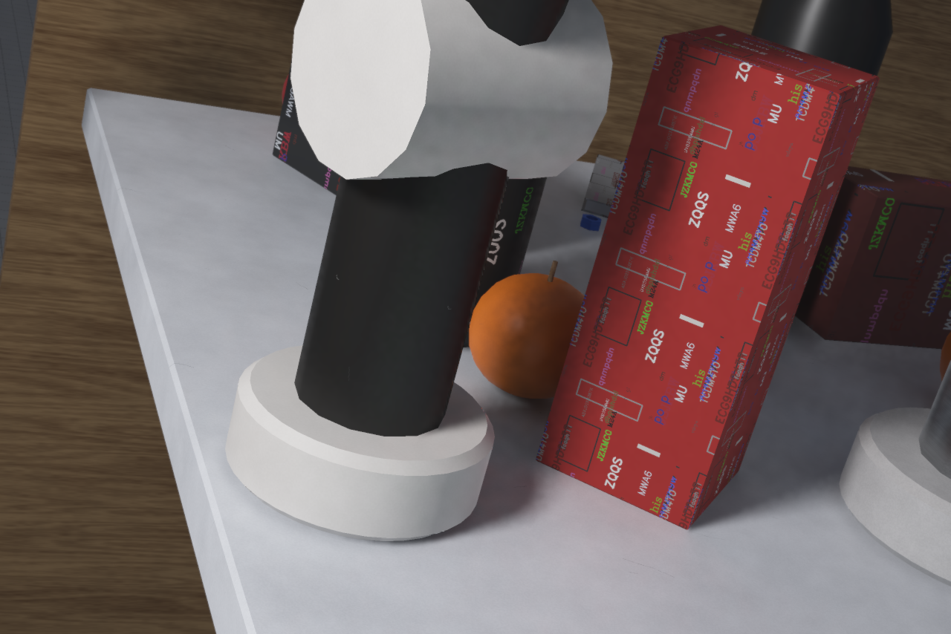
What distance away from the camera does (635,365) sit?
1.971 feet

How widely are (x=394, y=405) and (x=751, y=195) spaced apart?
161 millimetres

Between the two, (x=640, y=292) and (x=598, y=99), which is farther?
(x=640, y=292)

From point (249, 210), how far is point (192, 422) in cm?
27.1

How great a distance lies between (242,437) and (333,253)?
7.9cm

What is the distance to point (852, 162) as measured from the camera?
1620 mm

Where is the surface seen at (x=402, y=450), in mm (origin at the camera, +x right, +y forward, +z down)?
(-27, 535, 49)

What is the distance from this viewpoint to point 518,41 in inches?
19.19

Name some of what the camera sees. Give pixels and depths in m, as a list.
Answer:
- box (702, 266): 0.578 m

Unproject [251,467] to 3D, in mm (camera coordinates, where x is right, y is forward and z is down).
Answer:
(-84, 541, 56)

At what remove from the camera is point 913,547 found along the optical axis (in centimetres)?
62.4

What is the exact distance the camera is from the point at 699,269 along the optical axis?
57.9 centimetres

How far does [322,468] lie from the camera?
1.718ft

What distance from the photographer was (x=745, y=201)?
0.564 m

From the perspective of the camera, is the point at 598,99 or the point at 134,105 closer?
the point at 598,99

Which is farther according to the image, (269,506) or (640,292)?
(640,292)

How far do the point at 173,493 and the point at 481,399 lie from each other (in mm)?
919

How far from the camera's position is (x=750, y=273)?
22.42 inches
